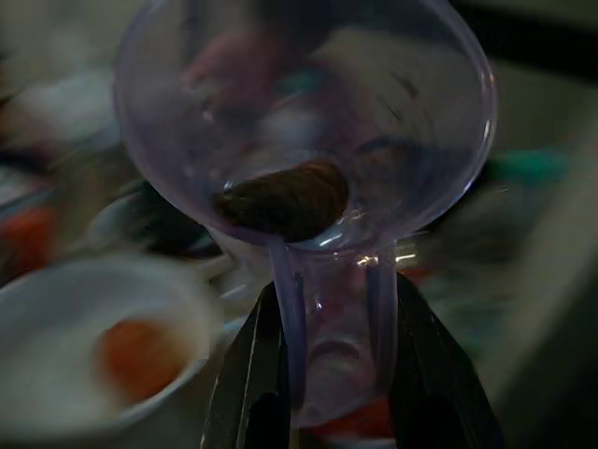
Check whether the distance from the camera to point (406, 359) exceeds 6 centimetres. Yes.
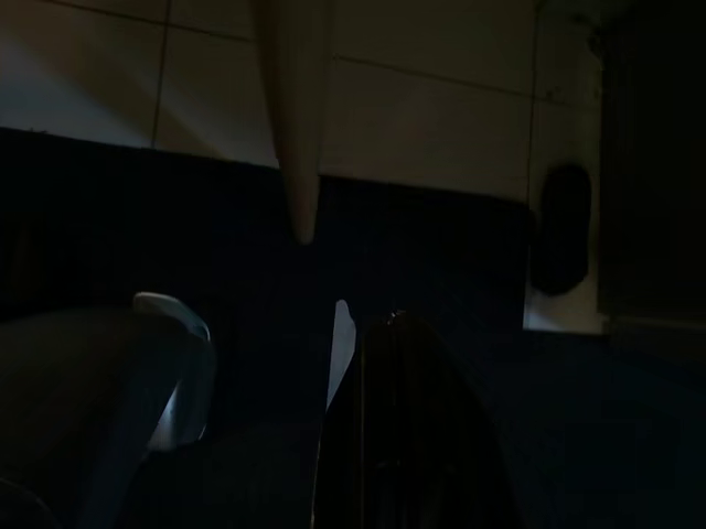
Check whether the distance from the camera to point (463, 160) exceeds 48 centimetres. Yes.
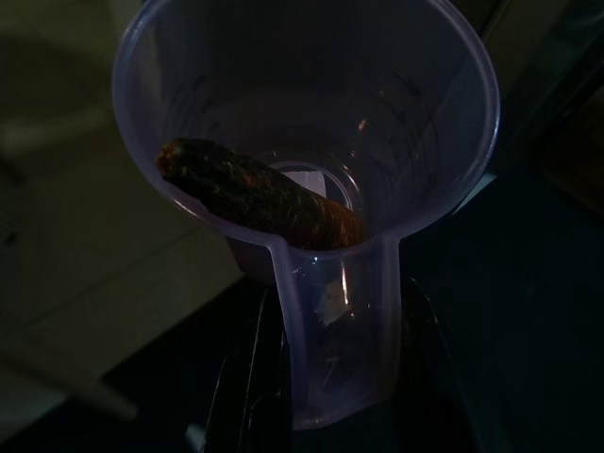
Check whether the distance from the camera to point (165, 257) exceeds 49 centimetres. Yes.
